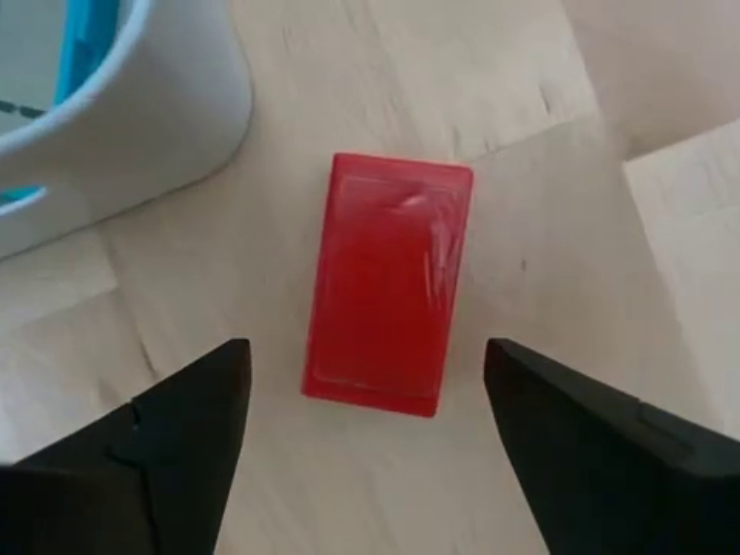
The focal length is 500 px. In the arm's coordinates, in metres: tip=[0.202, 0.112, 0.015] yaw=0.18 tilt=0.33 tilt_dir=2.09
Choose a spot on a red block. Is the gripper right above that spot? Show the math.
Red block: pixel (387, 282)
Spot straight below the gripper: (376, 353)
Offset right in the picture ≈ 0.003 m
Offset up in the picture ≈ 0.017 m
Picture right, in the arm's axes = (cos(yaw), sin(yaw)) = (cos(0.18), sin(0.18)) = (0.984, 0.179)
Picture up, in the arm's axes = (-sin(yaw), cos(yaw)) = (-0.179, 0.984)
Move = offset right × picture right + offset up × picture up = 0.003 × (0.984, 0.179) + 0.017 × (-0.179, 0.984) = (0.000, 0.017) m
New position = tip + move = (0.202, 0.112) + (0.000, 0.017) = (0.202, 0.129) m
Distance to move = √(0.000² + 0.017²) = 0.017 m
Lined up (within 0.02 m)? 0.017 < 0.02, so yes
